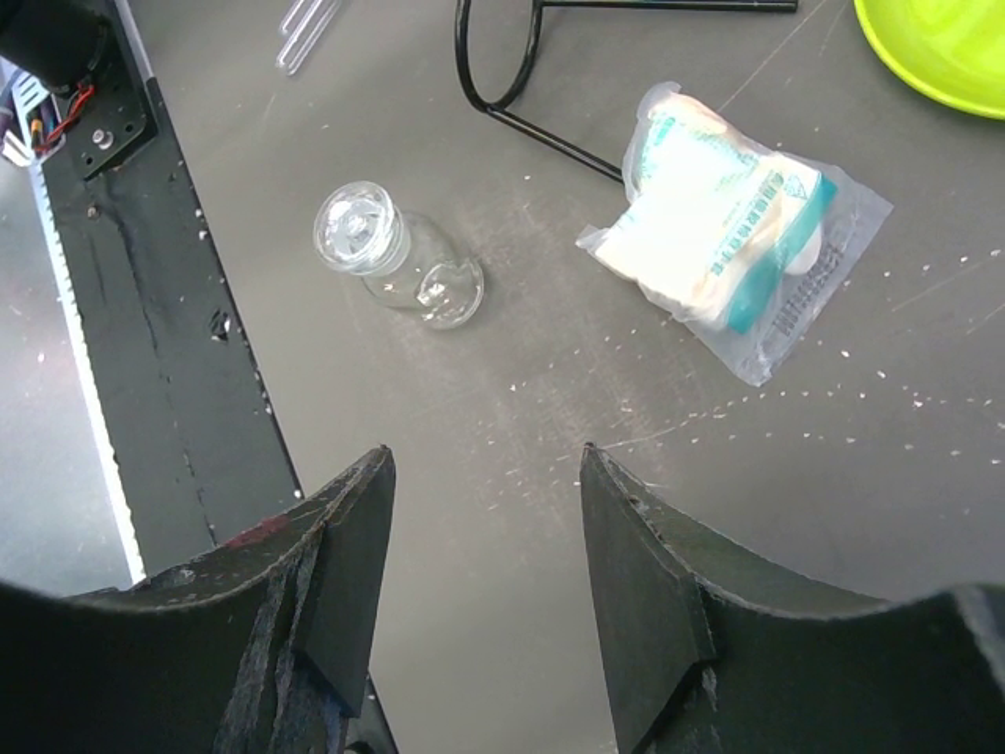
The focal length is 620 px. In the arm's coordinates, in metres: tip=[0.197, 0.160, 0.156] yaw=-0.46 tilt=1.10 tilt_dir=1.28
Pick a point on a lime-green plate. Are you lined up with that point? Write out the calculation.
Lime-green plate: pixel (944, 46)
Where the gripper would land if it went straight down: (592, 485)
Offset right in the image ≈ 0.159 m
Offset up in the image ≈ 0.181 m
Image right, in the arm's axes = (cos(yaw), sin(yaw)) = (cos(-0.46), sin(-0.46)) = (0.896, -0.444)
Image up, in the arm's axes = (-sin(yaw), cos(yaw)) = (0.444, 0.896)
Move = offset right × image right + offset up × image up = 0.159 × (0.896, -0.444) + 0.181 × (0.444, 0.896) = (0.223, 0.092) m
Target = tip + move = (0.197, 0.160) + (0.223, 0.092) = (0.420, 0.252) m
Distance to move = √(0.223² + 0.092²) = 0.241 m
Lined up (within 0.02 m)? 0.241 ≥ 0.02, so no
